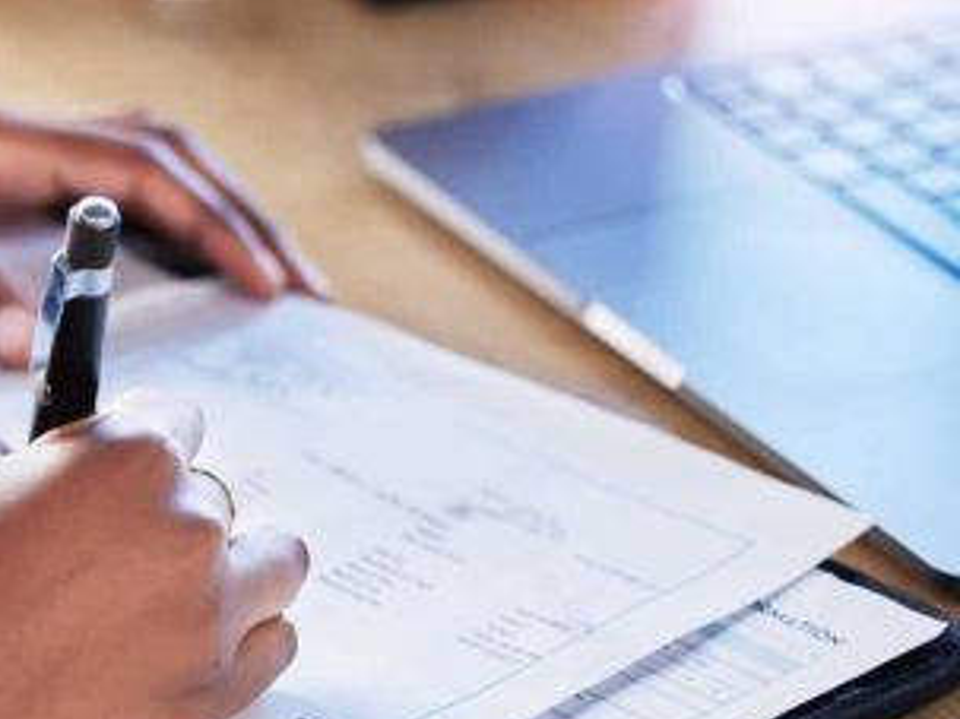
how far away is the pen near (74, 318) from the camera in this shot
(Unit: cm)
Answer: 92 centimetres
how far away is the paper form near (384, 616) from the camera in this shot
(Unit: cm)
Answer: 94 centimetres
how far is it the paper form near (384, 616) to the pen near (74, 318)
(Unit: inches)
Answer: 4 inches
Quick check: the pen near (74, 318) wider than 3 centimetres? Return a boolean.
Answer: false
